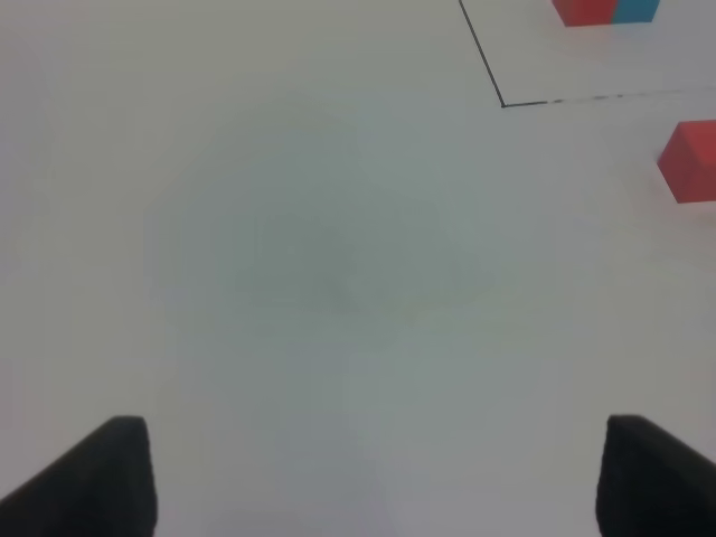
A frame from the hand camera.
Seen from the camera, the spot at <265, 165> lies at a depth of 471 mm.
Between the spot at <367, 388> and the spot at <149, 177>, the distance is 213 mm.
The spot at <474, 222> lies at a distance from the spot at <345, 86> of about 160 mm.
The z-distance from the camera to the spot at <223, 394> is 364 mm.
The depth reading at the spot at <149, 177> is 458 mm.
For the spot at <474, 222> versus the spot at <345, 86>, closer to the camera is the spot at <474, 222>.
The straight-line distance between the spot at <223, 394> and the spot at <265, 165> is 176 mm.
